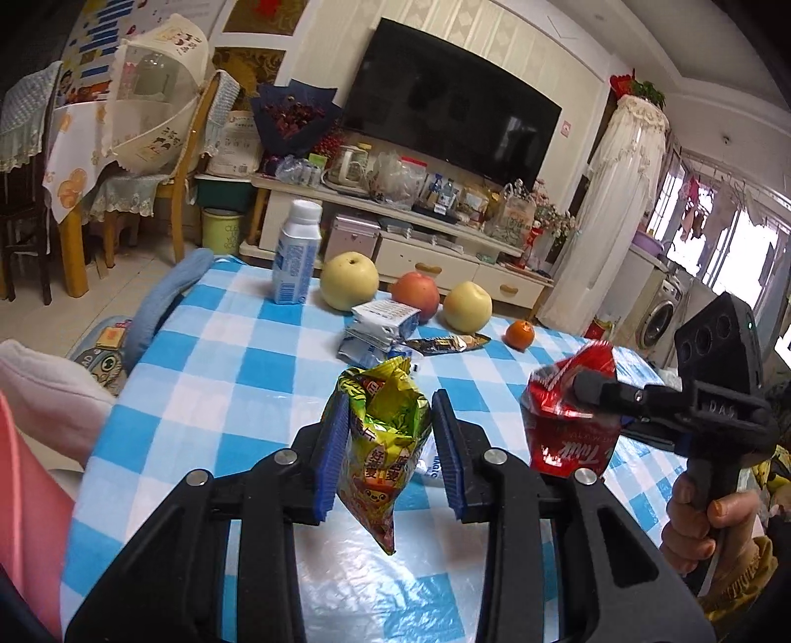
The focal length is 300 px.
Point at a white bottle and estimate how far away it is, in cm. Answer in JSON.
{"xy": [295, 257], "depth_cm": 35.6}
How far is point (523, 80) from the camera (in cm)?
127.1
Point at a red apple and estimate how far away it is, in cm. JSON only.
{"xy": [416, 292], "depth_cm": 43.1}
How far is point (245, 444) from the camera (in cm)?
20.3
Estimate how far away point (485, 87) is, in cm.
125.0
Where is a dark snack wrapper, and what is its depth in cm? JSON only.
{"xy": [448, 344], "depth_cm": 41.6}
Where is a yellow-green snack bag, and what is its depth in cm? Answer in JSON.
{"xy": [383, 436], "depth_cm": 10.7}
